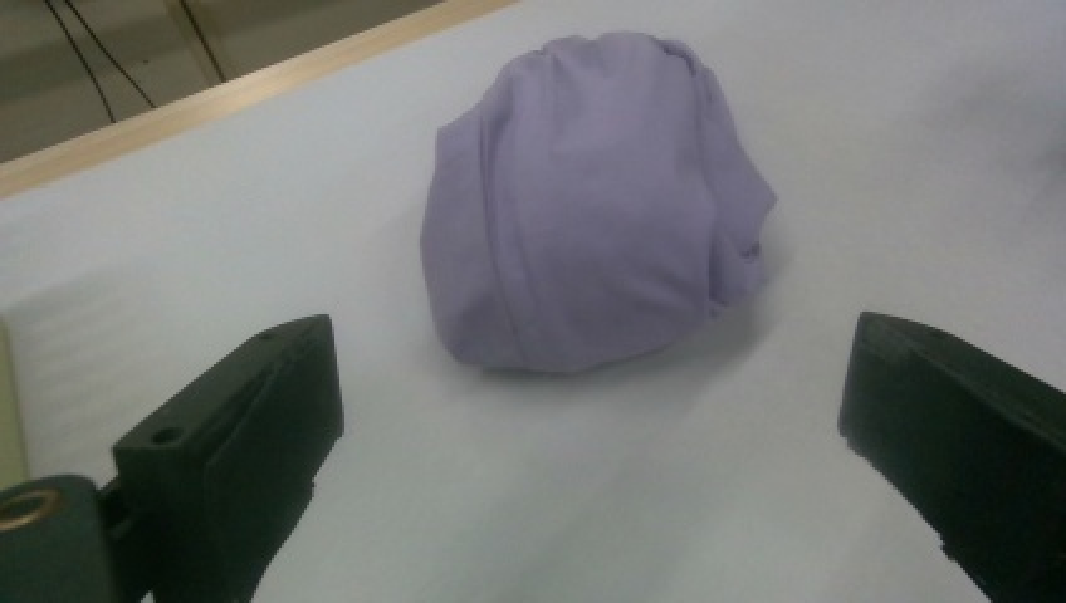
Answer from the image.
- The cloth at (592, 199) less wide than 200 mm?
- yes
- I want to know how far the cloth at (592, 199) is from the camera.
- Close to 17.7 cm.
